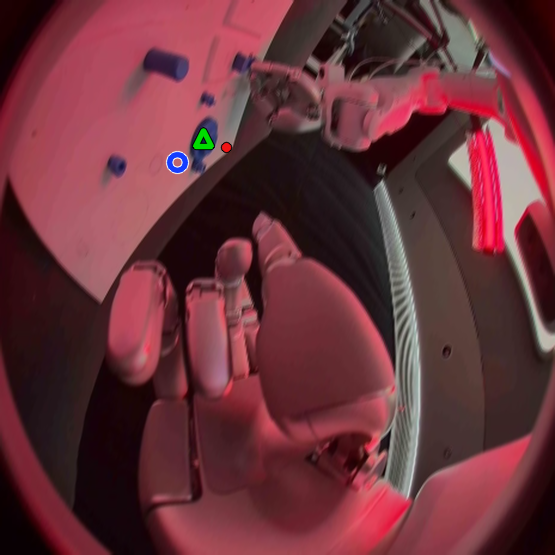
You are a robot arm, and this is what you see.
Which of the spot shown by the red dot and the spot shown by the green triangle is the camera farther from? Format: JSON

{"answer": "spot shown by the red dot"}

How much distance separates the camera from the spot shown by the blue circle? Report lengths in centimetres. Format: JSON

{"answer_cm": 19.4}

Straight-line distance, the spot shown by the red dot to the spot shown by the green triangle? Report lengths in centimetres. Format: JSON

{"answer_cm": 15.3}

